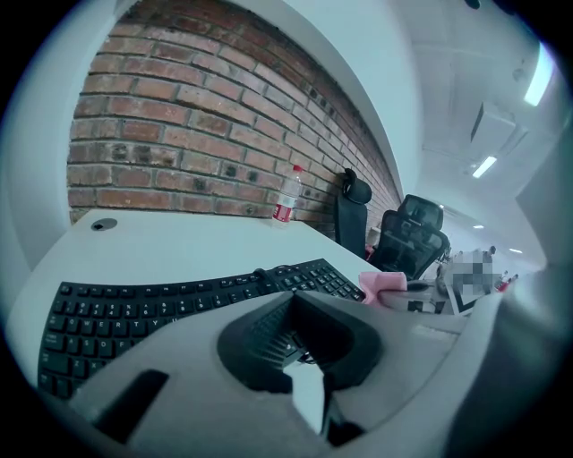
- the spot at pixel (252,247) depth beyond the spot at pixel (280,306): 8.8 inches
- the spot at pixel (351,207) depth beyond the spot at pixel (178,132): 17.2 inches
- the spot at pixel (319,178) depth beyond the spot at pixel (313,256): 11.0 inches
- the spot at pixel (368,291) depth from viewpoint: 9.2 inches
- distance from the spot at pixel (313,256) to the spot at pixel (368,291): 6.6 inches
